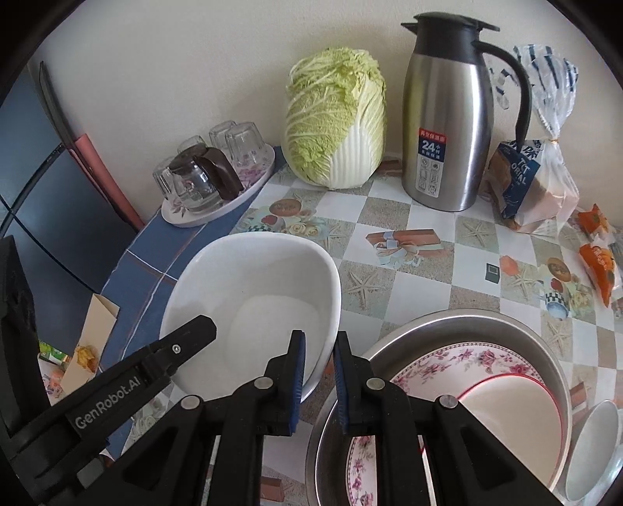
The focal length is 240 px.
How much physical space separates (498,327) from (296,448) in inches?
8.46

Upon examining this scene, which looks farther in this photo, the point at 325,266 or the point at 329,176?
the point at 329,176

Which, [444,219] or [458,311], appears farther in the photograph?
[444,219]

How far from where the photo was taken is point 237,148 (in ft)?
1.343

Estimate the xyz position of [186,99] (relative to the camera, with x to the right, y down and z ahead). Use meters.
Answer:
(-0.331, -0.449, 0.421)

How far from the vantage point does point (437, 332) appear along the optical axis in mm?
170

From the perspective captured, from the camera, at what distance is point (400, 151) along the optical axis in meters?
0.384

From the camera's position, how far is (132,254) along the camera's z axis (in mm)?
407

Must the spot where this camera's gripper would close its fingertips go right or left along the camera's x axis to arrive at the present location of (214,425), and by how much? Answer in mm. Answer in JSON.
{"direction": "left", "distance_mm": 33}

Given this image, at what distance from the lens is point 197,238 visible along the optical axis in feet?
1.228

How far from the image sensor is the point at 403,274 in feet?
0.856

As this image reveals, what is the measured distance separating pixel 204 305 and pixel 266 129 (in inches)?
18.39

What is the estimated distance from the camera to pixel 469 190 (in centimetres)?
26.9

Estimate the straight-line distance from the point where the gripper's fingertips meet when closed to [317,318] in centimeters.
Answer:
2.6

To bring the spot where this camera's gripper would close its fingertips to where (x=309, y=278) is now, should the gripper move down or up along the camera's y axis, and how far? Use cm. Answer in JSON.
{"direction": "up", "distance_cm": 3.4}

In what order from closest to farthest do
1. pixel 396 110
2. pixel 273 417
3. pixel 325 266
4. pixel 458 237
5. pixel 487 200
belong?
pixel 273 417 < pixel 325 266 < pixel 458 237 < pixel 487 200 < pixel 396 110

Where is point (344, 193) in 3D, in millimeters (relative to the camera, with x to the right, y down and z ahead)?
(44, -127, 358)

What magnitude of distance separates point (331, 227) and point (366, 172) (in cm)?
9.4

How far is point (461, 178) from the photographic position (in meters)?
0.254

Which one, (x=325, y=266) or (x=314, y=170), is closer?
(x=325, y=266)

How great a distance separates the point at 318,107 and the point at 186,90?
0.453 meters

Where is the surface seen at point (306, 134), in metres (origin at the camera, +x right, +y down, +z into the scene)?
(-0.012, -0.174, 0.263)

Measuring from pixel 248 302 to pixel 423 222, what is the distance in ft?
0.821

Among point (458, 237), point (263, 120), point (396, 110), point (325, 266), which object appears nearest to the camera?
point (325, 266)

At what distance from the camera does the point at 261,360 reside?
156 millimetres

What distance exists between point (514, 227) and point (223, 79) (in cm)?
61.8

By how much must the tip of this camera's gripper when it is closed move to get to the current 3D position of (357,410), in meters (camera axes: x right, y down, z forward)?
(0.012, 0.006, -0.063)
